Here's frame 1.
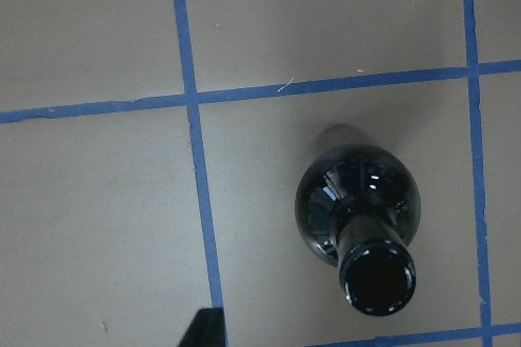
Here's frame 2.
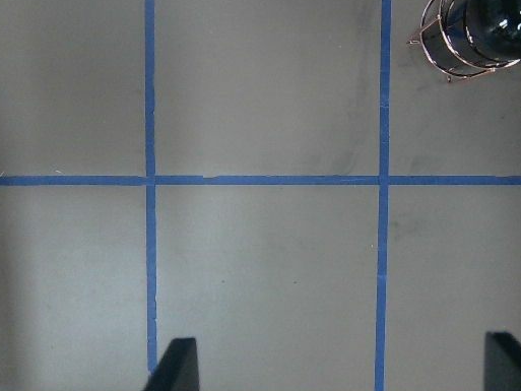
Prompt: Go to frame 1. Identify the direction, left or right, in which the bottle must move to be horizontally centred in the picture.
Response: Left

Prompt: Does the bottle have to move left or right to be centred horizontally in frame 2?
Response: Left

